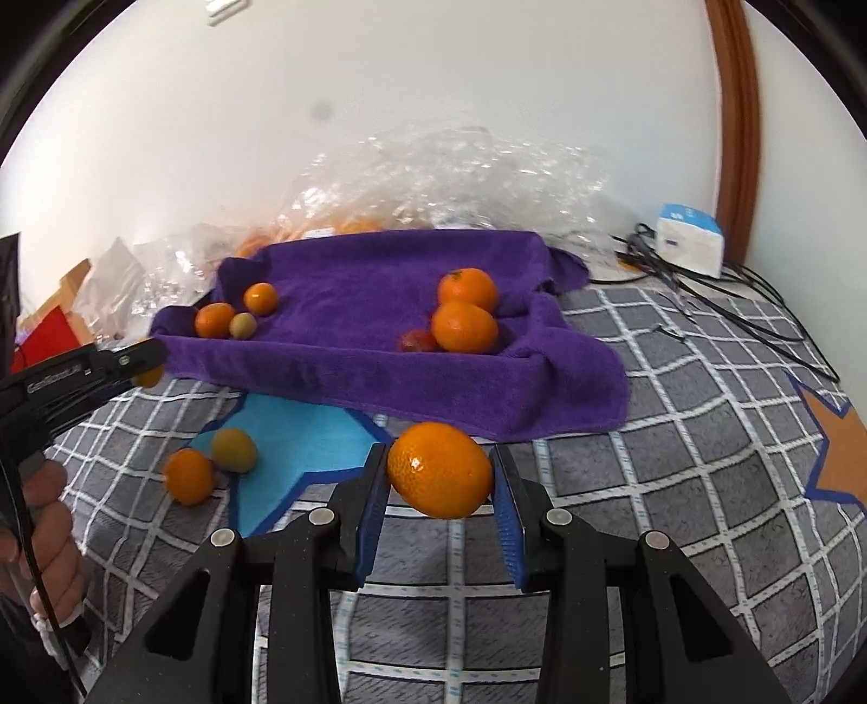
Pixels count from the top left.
Would you say the orange at (x=440, y=473) is wider than 70 millimeters? Write 1 for yes and 0 for no.
0
How far apart, point to point, are the purple towel at (x=350, y=292) and the orange at (x=440, y=473)? (in millimetres) No need to be exact. Use a full sentence.
The purple towel at (x=350, y=292) and the orange at (x=440, y=473) are 243 millimeters apart.
Give me the range from the camera to the purple towel. (in millimetres) No need to be exact. Use a full sentence.
From where the picture was taken, the purple towel is about 301 millimeters away.
